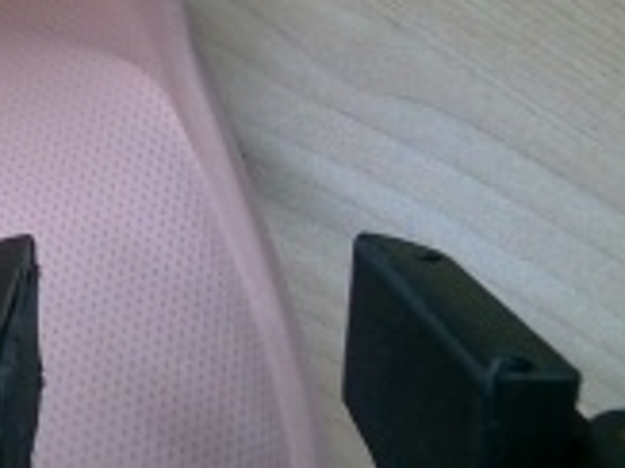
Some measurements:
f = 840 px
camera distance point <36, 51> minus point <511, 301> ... -4.0 centimetres
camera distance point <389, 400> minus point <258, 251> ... -6.1 centimetres
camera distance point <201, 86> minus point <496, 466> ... 8.0 centimetres
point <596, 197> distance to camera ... 20.8 centimetres
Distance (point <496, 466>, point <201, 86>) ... 10.0 centimetres
